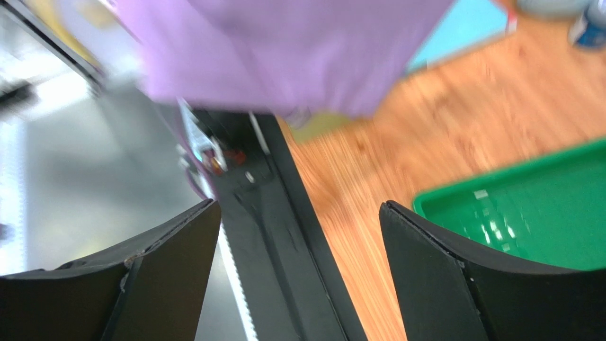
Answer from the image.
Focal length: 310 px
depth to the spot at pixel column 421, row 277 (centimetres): 9.7
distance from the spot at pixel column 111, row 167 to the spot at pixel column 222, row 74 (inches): 17.7
